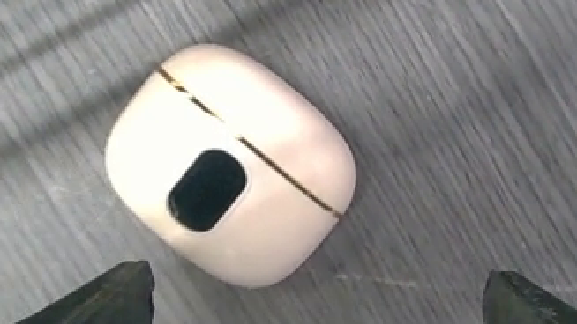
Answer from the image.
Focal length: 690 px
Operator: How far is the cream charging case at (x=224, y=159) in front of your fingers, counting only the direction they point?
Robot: The cream charging case at (x=224, y=159) lies ahead of the gripper tips, along the gripper axis, by 19mm.
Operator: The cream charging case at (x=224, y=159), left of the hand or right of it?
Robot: Relative to the gripper, the cream charging case at (x=224, y=159) is on the left.
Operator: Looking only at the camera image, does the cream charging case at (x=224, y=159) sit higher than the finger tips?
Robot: Yes.
